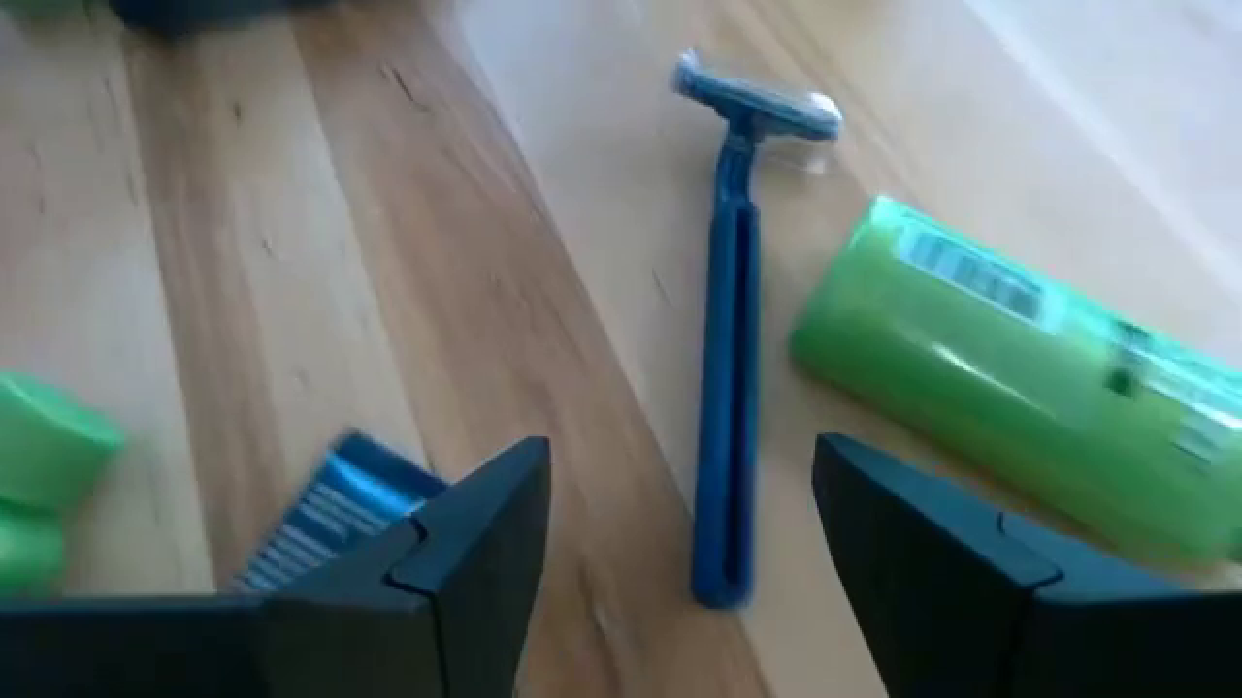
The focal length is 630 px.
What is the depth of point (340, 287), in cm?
14.0
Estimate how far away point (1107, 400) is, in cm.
10.3
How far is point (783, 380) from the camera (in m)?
0.132
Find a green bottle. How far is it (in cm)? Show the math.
Location: (1050, 388)
Edges: (1001, 475), (1089, 300)
Apparent size = √((1089 − 1001)² + (475 − 300)²) = 196 px
Physical size ≈ 3.5 cm
Distance = focal length × physical size ÷ apparent size = 630 × 3.5 ÷ 196 = 11.2 cm
